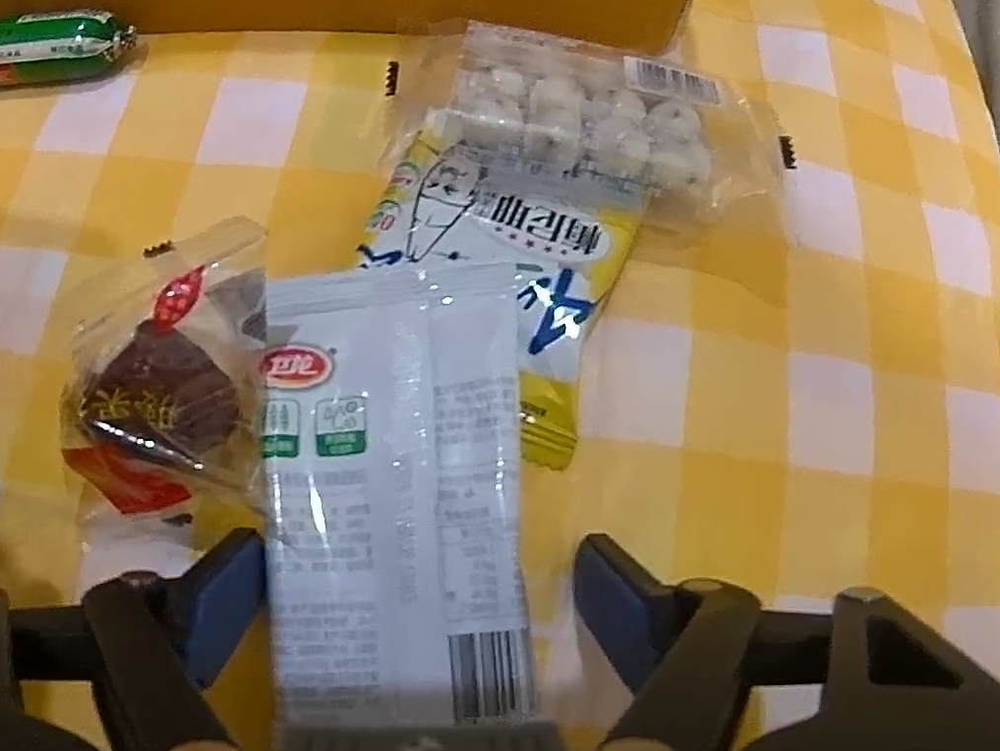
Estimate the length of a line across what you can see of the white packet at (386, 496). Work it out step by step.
Actual size ≈ 5.4 cm
Endpoints: (264, 501), (520, 491)
Size in pixels = sqrt((520 - 264)^2 + (501 - 491)^2) = 256 px
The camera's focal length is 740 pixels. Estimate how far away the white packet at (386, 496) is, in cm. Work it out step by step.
Distance from the camera = focal length * actual size / size in pixels = 740 * 5.4 / 256 = 15.6 cm
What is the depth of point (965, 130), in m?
0.21
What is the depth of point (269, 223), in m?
0.19
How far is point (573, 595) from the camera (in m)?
0.16
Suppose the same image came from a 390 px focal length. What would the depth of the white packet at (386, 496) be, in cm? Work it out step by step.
Distance from the camera = focal length * actual size / size in pixels = 390 * 5.4 / 256 = 8.2 cm
